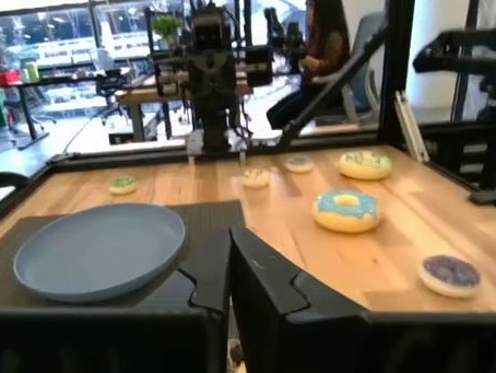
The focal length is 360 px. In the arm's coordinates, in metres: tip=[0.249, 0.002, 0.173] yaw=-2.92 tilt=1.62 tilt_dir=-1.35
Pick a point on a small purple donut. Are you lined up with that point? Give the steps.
Small purple donut: pixel (455, 271)
Going straight down, the gripper lands: below the picture
Offset right in the picture: about 0.217 m
Offset up in the picture: about 0.196 m
Picture right, in the arm's axes = (cos(yaw), sin(yaw)) = (cos(-2.92), sin(-2.92)) = (-0.976, -0.220)
Picture up, in the arm's axes = (-sin(yaw), cos(yaw)) = (0.220, -0.976)
Move = offset right * picture right + offset up * picture up = 0.217 * (-0.976, -0.220) + 0.196 * (0.220, -0.976) = (-0.169, -0.239) m
Goal = tip + move = (0.249, 0.002) + (-0.169, -0.239) = (0.080, -0.237) m
Length of the move = sqrt((-0.169)^2 + (-0.239)^2) = 0.293 m
Lined up (within 0.02 m)? 0.293 >= 0.02, so no
